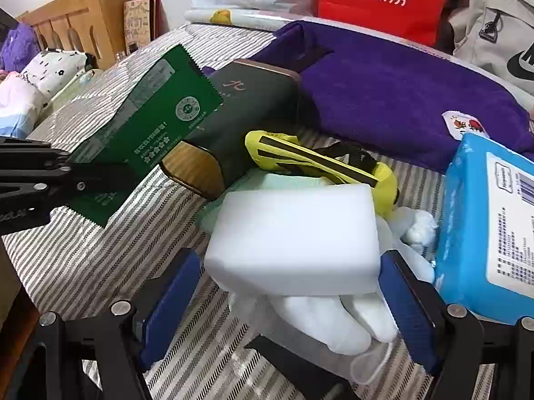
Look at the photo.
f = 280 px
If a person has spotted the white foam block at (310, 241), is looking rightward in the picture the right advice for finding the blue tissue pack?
yes
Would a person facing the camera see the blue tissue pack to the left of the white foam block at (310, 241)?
yes
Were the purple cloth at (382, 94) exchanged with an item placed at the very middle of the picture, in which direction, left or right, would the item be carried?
right
